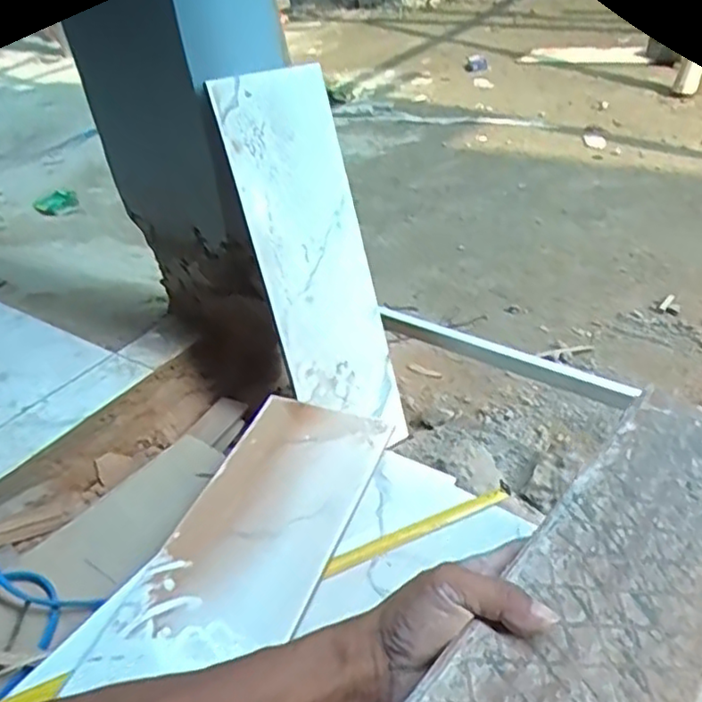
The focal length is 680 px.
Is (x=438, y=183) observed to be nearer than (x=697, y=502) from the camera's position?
No

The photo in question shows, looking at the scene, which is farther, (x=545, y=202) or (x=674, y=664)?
(x=545, y=202)

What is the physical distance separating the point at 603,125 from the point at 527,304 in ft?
3.567

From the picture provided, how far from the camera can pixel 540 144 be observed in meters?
1.994

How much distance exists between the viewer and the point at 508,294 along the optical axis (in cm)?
130.9

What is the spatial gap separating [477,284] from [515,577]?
102.3 centimetres

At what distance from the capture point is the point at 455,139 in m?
2.118

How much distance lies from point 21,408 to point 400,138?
5.371 ft

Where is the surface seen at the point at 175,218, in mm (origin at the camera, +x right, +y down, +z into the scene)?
(-232, -175, 898)

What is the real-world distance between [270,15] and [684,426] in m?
0.736

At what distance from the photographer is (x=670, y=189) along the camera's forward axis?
167.1 cm

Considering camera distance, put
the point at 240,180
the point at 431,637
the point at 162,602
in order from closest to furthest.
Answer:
1. the point at 431,637
2. the point at 162,602
3. the point at 240,180

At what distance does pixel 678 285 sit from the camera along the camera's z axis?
1.294m

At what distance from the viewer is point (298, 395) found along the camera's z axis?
848 millimetres

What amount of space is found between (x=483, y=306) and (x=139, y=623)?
0.890 m

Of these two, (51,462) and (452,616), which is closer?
(452,616)

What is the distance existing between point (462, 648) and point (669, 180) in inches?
65.36

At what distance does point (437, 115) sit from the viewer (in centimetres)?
236.8

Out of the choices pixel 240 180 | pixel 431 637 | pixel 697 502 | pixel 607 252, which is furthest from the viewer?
pixel 607 252

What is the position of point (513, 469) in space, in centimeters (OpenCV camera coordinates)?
(20.9, 15.3, 87.6)

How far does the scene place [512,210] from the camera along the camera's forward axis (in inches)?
65.21

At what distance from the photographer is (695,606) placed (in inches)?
15.97

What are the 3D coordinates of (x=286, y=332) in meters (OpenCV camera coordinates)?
(-0.077, -0.022, 0.814)
